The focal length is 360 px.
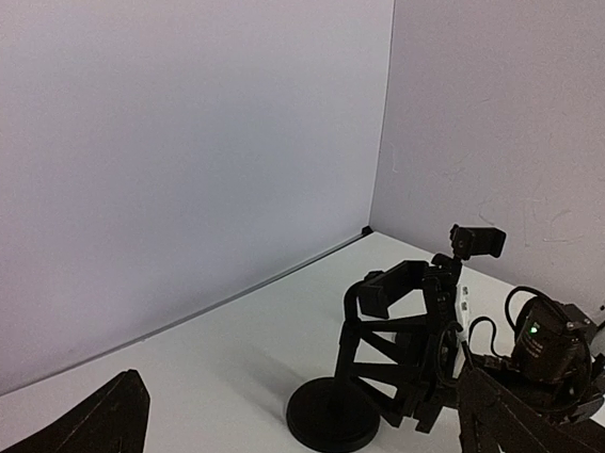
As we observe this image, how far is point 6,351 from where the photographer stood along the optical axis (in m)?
0.35

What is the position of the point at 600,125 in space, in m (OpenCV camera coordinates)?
(0.593, -0.194, 0.535)

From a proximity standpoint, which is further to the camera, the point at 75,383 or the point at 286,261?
the point at 286,261

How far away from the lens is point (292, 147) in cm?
65.4

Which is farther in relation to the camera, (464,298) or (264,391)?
(264,391)

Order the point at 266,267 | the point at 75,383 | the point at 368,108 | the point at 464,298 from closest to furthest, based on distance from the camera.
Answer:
1. the point at 464,298
2. the point at 75,383
3. the point at 266,267
4. the point at 368,108

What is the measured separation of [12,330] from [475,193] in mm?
891

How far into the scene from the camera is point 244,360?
483 mm

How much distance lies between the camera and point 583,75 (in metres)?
0.53

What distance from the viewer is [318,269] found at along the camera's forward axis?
0.73 meters

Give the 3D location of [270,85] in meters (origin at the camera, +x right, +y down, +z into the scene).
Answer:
(-0.052, -0.229, 0.562)

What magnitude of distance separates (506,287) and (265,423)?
0.58m

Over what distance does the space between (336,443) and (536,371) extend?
221mm

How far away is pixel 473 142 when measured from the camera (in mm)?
731

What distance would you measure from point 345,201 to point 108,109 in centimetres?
57.8

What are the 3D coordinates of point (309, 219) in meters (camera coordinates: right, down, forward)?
(0.016, -0.016, 0.763)

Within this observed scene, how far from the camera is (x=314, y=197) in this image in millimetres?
748

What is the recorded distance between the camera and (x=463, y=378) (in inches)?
3.71

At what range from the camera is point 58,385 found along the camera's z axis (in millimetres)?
378

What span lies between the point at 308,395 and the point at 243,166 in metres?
0.36

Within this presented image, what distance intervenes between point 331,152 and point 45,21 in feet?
1.90

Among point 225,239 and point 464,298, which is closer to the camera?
point 464,298

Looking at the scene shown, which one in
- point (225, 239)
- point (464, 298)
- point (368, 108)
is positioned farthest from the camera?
point (368, 108)
